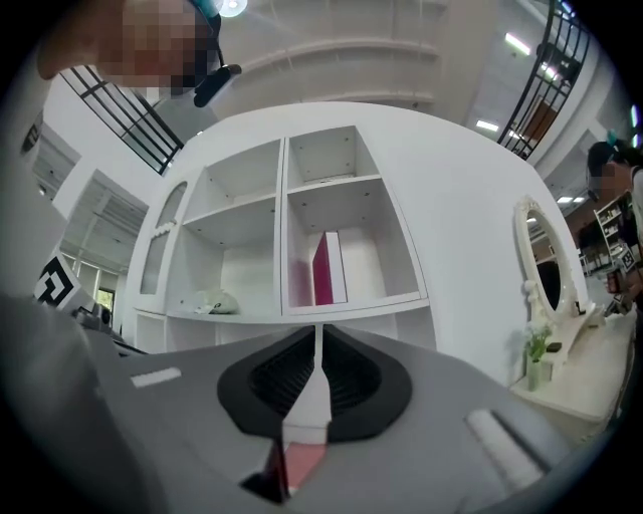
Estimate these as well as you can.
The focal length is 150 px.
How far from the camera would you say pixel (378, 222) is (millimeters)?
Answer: 470
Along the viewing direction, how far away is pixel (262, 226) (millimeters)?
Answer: 529
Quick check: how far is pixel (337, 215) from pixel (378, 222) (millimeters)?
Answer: 140
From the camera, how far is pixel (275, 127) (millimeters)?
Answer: 931
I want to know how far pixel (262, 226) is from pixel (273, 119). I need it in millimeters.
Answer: 1149
